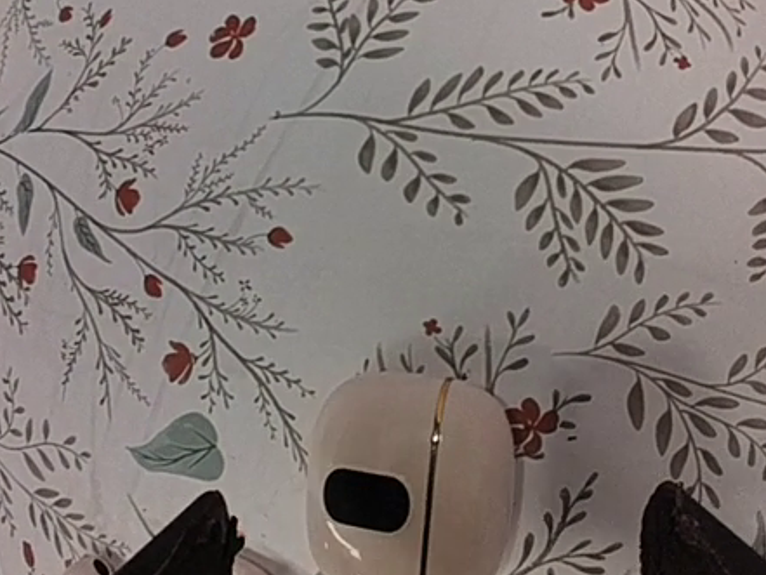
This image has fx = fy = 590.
Left/right direction to push the white charging case at (414, 464) to the small white earbud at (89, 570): left.
In image terms, the vertical direction the small white earbud must move to reach the white charging case at (414, 464) is up.
